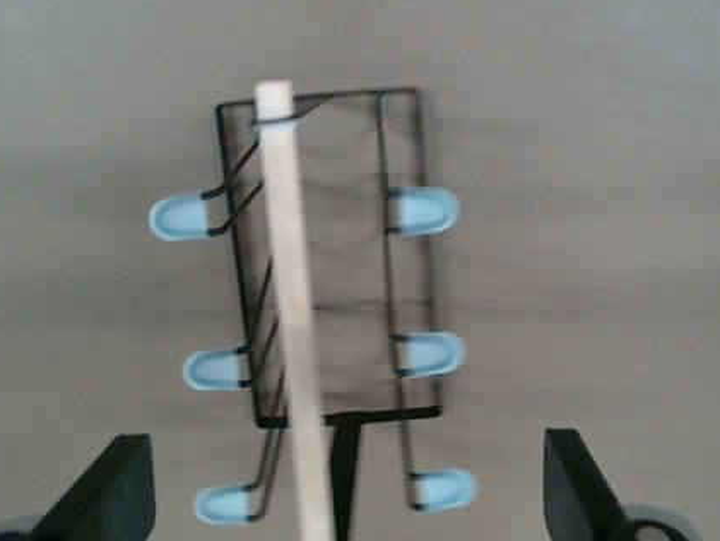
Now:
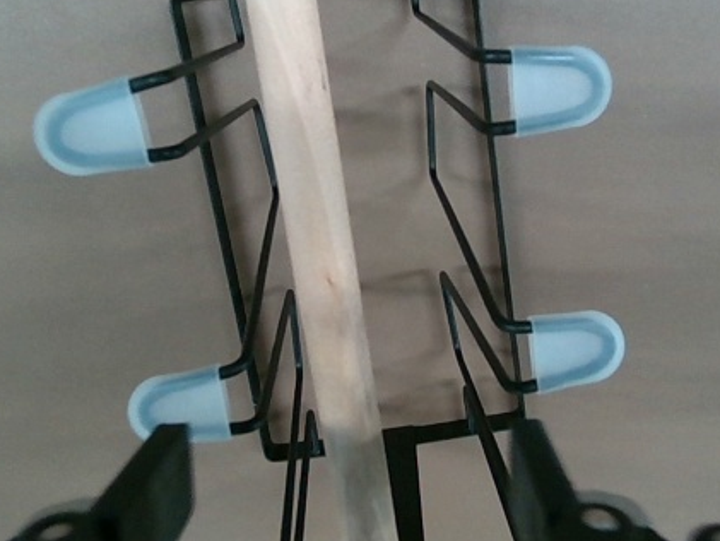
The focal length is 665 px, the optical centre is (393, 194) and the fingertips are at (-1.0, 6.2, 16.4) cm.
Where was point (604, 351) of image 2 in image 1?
[448, 357]
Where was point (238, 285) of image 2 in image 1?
[246, 300]
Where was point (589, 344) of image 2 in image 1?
[439, 352]
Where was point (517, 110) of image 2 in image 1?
[401, 221]
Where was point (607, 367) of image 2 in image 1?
[449, 365]
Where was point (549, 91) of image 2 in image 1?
[419, 212]
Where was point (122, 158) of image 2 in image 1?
[193, 233]
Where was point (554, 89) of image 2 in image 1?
[422, 211]
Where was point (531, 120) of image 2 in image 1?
[410, 227]
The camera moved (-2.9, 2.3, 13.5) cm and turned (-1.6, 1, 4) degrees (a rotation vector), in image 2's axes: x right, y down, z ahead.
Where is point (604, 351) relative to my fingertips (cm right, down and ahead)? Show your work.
In image 1: (448, 357)
Lens distortion: small
Corrected for the turn = (448, 357) rotated by (1.6, -1, -4) degrees = (447, 333)
Parallax in x = 447 - 604 = -157 px
Pixels from centre = 447 - 393 = 54 px
Depth = (focal length * move right - pixels from centre * move ahead) / parallax = (665 * (-2.9) - 54 * 13.5) / (-157) = (-1928.5 - 729) / (-157) = -2657.5 / (-157) = 16.9 cm
Right of the camera = (x - centre x) * depth / focal length = (604 - 393) * 16.9 / 665 = 5.4 cm
Down from the camera = (y - centre y) * depth / focal length = (351 - 194) * 16.9 / 665 = 4.0 cm
Offset = (right, down, depth) - fingertips = (5.4, 4.0, 16.9) - (-1.0, 6.2, 16.4) = (6.4, -2.2, 0.5) cm
Between the fingers? no
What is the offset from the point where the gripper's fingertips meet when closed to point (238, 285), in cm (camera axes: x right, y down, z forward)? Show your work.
In image 1: (246, 300)
Lens distortion: small
Corrected for the turn = (246, 300) rotated by (1.6, -1, -4) degrees = (242, 292)
Parallax in y = 292 - 285 = 7 px, too small to triangulate
Depth: about 31.8 cm
Right of the camera = (x - centre x) * depth / focal length = (238 - 393) * 31.8 / 665 = -7.4 cm
Down from the camera = (y - centre y) * depth / focal length = (285 - 194) * 31.8 / 665 = 4.4 cm
Offset = (right, down, depth) - fingertips = (-7.4, 4.4, 31.8) - (-1.0, 6.2, 16.4) = (-6.4, -1.8, 15.4) cm
Between the fingers? no
